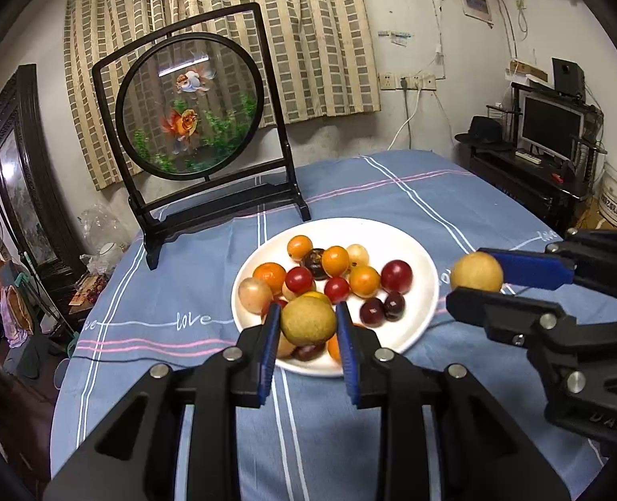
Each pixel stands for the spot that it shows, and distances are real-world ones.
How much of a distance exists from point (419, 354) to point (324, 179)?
0.466m

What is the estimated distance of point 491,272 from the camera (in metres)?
0.086

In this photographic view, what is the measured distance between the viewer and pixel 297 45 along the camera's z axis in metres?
0.725

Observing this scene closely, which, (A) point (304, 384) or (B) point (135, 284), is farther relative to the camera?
(B) point (135, 284)

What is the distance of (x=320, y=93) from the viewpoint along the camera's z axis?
2.910 feet

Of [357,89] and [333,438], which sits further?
[357,89]

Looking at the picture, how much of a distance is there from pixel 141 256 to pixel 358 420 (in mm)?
521

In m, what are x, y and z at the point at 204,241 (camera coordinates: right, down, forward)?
(-0.209, -0.018, 0.462)

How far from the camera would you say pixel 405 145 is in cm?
108.7

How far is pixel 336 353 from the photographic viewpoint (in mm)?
213

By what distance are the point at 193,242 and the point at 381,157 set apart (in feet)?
1.721

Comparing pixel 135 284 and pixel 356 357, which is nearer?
pixel 356 357

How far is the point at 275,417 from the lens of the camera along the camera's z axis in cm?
19.9

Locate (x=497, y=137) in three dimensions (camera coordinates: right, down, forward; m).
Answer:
(0.940, -0.551, 0.850)

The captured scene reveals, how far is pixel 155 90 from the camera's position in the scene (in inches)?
12.37

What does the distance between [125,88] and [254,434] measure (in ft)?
1.882

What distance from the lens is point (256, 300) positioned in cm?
27.3

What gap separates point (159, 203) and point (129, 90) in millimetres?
250

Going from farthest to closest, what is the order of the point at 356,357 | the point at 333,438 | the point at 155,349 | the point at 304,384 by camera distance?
1. the point at 155,349
2. the point at 304,384
3. the point at 333,438
4. the point at 356,357

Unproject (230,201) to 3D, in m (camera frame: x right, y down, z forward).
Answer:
(-0.164, -0.103, 0.489)

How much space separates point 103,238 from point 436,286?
150.4cm

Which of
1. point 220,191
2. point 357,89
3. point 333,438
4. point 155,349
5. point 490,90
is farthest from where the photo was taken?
point 490,90

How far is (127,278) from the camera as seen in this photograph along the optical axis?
39.8cm
